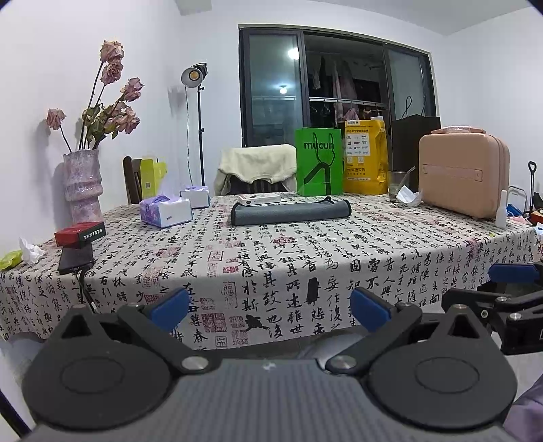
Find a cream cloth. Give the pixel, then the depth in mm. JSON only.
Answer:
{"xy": [258, 167], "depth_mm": 1773}

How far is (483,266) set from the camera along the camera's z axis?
1.325ft

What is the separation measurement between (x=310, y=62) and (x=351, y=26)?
3.452ft

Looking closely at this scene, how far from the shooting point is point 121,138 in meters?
1.04

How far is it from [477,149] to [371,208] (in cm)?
36.8

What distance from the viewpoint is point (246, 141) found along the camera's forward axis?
7.656 feet

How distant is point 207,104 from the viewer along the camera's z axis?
2.09 m

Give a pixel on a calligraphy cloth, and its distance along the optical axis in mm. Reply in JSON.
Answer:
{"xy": [305, 258], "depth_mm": 383}

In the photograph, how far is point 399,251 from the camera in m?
0.38

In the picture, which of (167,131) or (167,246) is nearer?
(167,246)

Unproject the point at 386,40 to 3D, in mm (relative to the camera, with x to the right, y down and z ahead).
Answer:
(1329, -2110, 2091)

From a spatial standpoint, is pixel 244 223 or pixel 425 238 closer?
pixel 425 238

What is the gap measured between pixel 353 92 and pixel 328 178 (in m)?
2.92

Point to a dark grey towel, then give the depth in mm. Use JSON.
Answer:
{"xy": [290, 212], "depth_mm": 596}

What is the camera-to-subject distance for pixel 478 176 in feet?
1.61

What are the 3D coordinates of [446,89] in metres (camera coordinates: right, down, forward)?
(2.225, -1.720, 2.270)

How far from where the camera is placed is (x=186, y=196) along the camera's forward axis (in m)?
0.81

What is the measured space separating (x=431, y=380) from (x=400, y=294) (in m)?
0.40

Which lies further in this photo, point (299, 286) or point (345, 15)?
point (345, 15)

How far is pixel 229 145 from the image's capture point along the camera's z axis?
2207 mm
